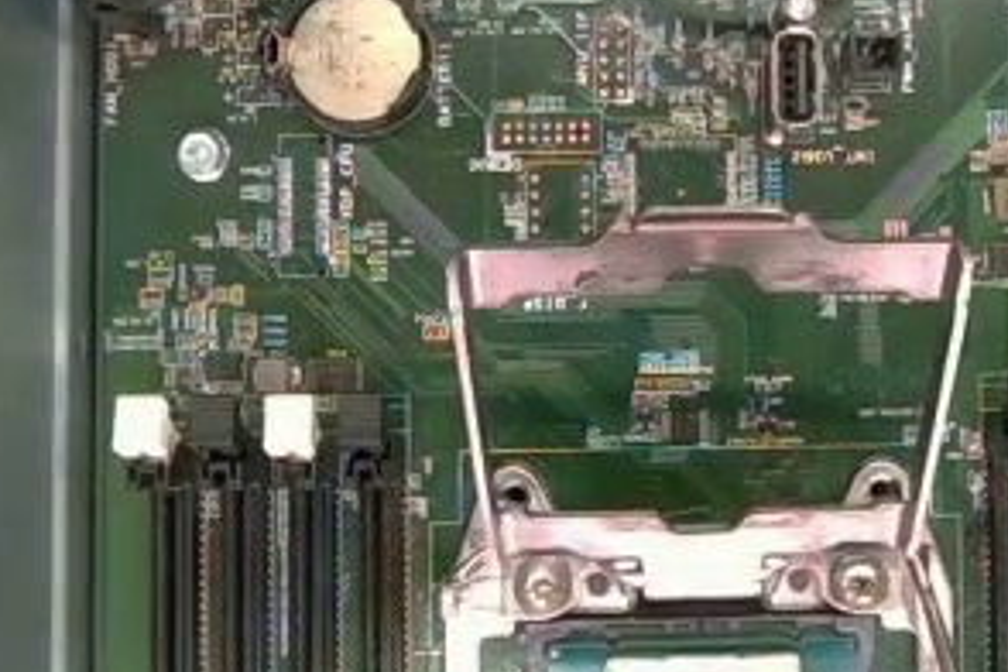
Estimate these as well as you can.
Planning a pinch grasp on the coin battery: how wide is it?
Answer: 2.4 cm.
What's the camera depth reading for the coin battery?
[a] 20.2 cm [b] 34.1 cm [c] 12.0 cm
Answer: a
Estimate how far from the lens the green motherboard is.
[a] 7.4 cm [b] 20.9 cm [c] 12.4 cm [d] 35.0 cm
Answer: b
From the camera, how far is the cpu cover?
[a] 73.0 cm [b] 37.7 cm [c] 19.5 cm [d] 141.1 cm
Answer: c
